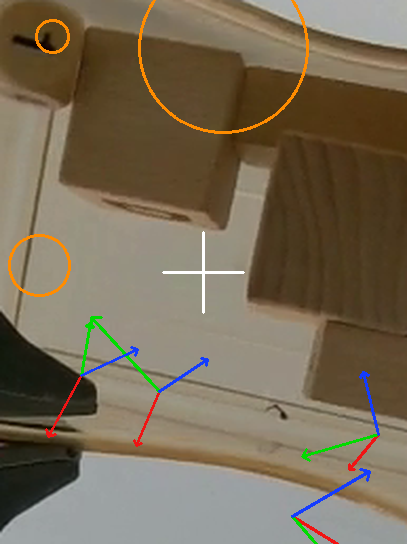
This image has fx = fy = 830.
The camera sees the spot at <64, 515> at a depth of sixty-six centimetres.
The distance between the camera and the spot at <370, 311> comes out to twelve centimetres.
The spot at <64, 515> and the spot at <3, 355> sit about sixty centimetres from each other.
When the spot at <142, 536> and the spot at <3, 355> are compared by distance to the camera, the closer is the spot at <3, 355>.
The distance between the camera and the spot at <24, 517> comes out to sixty-seven centimetres.
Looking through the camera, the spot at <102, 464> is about sixty-six centimetres away.
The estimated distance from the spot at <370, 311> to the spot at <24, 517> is sixty-one centimetres.
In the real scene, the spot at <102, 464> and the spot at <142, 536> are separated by seven centimetres, point to point.
